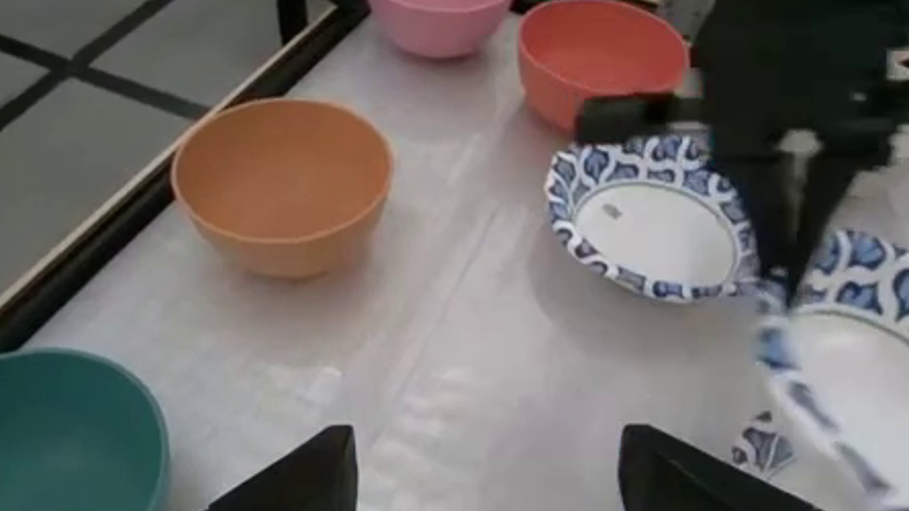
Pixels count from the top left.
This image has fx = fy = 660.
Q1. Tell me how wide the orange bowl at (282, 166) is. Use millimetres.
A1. 148mm wide.

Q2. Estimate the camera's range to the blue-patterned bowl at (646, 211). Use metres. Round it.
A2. It's 0.56m away.

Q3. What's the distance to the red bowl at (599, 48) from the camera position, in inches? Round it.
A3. Depth: 25in.

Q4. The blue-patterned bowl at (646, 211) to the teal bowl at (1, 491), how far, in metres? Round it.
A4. The distance is about 0.51m.

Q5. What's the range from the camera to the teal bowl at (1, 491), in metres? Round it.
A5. It's roughly 0.37m from the lens.

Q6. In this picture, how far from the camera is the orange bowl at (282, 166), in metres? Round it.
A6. Somewhere near 0.52m.

